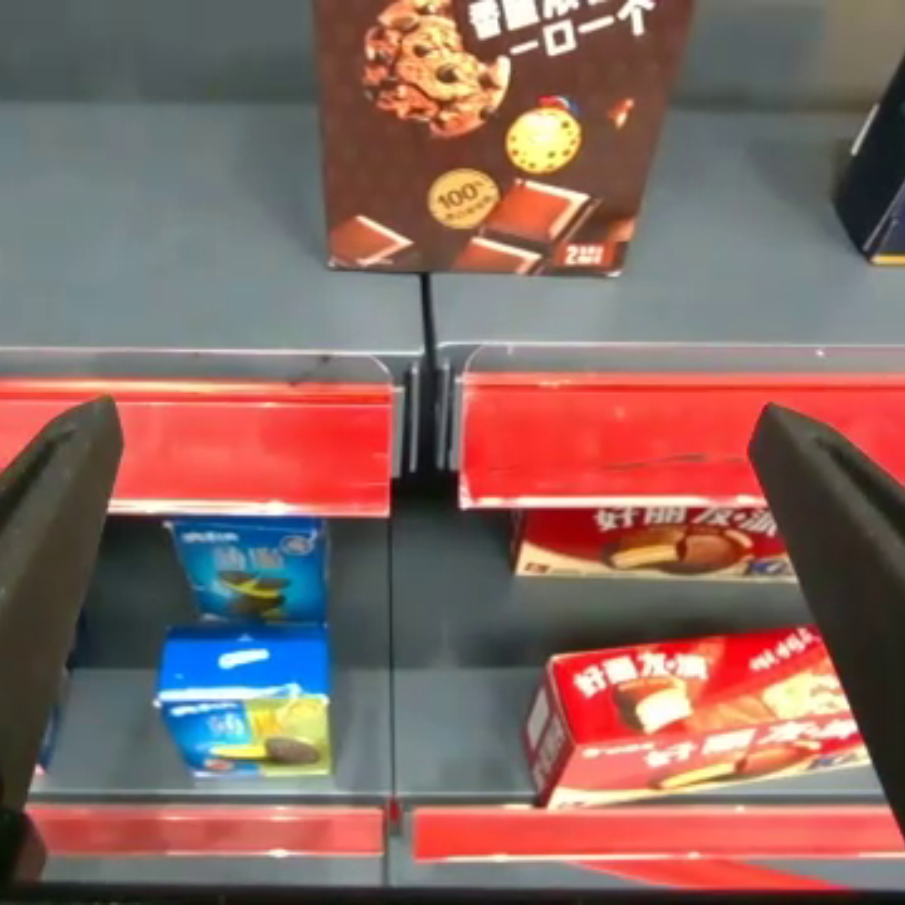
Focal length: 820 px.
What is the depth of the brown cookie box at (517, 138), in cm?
22.1
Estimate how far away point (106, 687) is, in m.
0.582
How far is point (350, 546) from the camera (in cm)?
64.5
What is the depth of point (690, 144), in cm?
29.6
